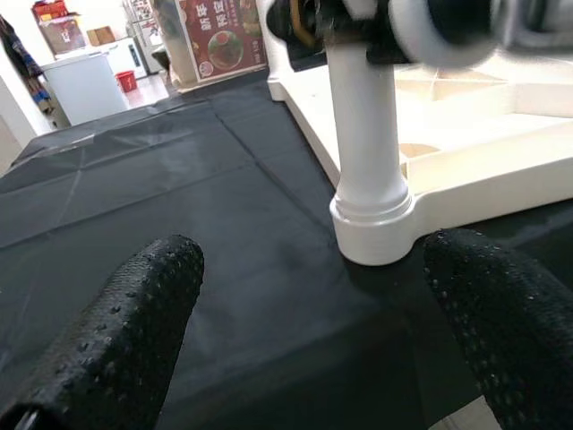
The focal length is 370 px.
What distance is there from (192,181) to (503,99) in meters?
0.313

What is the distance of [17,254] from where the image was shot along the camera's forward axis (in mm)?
326

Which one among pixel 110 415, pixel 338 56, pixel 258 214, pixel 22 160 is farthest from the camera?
pixel 22 160

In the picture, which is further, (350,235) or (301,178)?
(301,178)

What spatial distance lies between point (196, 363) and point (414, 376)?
115 mm

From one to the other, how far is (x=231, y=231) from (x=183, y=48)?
22.38 inches

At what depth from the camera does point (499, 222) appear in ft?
0.710

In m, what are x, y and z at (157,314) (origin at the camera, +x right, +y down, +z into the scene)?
(-0.026, 0.020, 0.071)

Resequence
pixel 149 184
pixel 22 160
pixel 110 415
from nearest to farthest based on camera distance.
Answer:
pixel 110 415 → pixel 149 184 → pixel 22 160

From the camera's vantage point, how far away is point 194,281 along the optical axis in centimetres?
9.4

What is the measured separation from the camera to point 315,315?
0.651 ft

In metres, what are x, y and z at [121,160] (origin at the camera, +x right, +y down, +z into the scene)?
(-0.224, -0.072, 0.486)

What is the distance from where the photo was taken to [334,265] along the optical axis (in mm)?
227

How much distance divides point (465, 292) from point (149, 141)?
1.713ft

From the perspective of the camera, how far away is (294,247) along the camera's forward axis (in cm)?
25.1

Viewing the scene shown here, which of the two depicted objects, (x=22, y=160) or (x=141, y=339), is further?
(x=22, y=160)

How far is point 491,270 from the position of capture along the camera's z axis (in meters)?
0.074

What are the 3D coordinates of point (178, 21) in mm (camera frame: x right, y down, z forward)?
(-208, -364, 683)

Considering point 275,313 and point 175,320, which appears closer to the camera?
point 175,320

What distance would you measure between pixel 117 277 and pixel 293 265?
16.6cm

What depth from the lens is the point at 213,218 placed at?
0.308 metres

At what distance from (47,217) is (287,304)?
1.024ft

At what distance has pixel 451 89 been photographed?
39.1 centimetres
